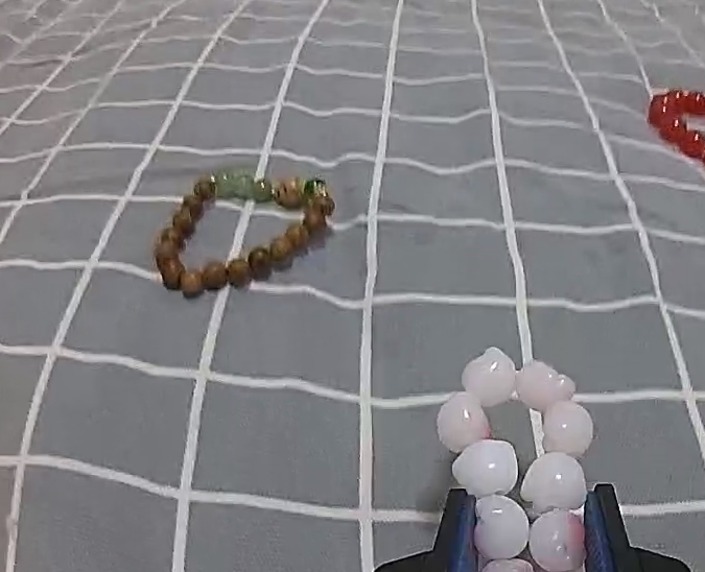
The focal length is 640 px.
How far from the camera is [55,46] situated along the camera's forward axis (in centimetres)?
36.2

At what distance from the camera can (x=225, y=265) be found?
208mm

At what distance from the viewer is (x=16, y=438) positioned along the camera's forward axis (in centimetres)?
16.5

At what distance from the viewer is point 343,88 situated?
298 millimetres

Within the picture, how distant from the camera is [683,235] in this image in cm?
22.4

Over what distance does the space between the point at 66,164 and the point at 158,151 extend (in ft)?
0.141

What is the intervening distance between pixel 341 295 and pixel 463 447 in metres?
0.090

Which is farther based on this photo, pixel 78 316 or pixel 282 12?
pixel 282 12

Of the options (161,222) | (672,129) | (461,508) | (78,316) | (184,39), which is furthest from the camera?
(184,39)

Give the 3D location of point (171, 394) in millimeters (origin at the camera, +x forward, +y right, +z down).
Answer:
(180, -53, 29)

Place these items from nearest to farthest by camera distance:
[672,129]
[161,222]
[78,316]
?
1. [78,316]
2. [161,222]
3. [672,129]

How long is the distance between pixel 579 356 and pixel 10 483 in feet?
0.568

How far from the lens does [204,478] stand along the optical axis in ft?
0.534

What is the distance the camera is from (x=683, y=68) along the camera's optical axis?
344 mm

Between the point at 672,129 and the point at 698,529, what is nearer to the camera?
the point at 698,529

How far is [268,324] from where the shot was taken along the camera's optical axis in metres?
0.199

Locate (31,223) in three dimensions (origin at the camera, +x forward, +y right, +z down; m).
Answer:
(0.229, -0.127, -0.027)

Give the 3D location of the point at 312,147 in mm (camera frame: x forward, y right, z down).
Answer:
(262, -18, -57)

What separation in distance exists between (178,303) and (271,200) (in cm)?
5.6

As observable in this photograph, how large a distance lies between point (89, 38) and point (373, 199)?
25.3 cm

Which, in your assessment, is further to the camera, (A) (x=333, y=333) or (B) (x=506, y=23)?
(B) (x=506, y=23)

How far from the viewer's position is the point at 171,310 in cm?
20.0

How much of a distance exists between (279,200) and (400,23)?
7.41 inches
